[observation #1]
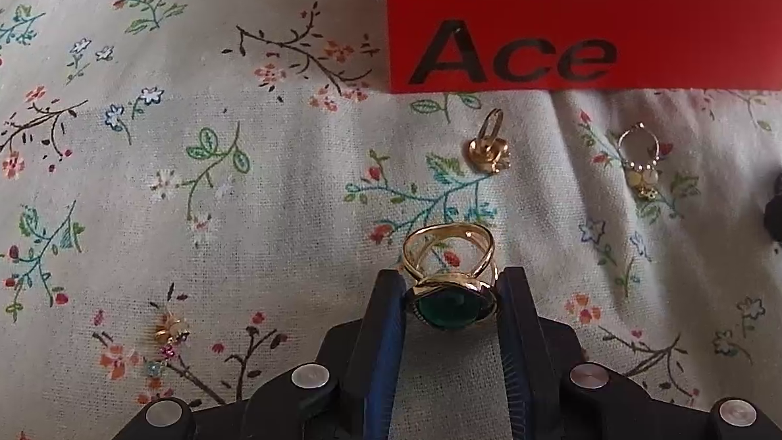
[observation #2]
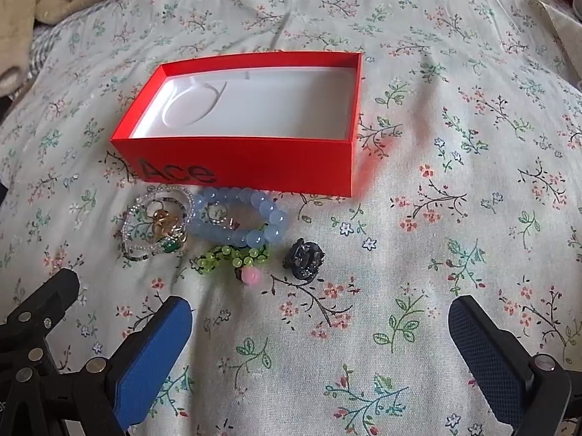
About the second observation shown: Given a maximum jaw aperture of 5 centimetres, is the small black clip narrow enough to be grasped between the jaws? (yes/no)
Yes
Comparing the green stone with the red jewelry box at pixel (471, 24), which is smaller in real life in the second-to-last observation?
The green stone
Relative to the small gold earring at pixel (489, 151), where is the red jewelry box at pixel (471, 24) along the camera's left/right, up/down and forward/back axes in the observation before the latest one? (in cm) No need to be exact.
1 centimetre left, 4 centimetres up, 1 centimetre back
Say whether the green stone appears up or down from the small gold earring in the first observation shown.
Down
